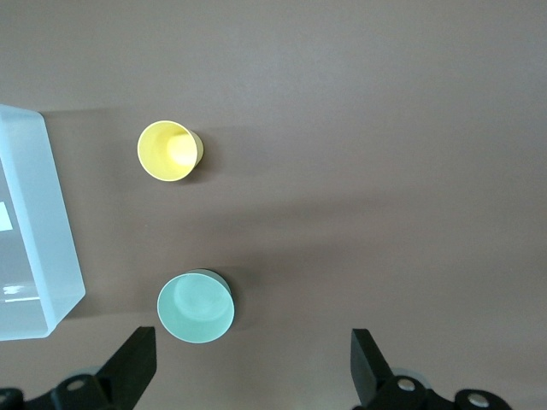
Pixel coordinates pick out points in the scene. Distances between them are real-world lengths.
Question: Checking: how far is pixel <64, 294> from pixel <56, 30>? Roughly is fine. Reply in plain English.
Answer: Just about 382 millimeters.

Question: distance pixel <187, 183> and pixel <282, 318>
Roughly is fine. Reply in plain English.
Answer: My estimate is 278 millimeters.

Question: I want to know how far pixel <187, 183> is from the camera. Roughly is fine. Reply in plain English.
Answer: 513 millimeters.

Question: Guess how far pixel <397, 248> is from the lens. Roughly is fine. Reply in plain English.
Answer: I'd estimate 534 millimeters.

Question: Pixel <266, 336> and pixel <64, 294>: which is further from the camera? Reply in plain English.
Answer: My answer is pixel <266, 336>.

